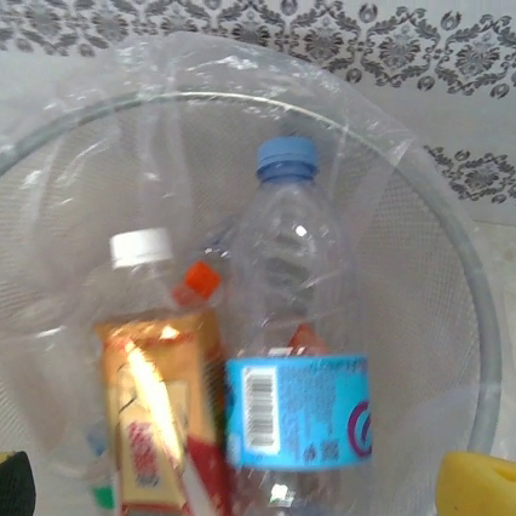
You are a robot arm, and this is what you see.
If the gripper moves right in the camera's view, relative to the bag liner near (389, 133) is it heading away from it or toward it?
toward it
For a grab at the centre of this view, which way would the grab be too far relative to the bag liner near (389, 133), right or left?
left
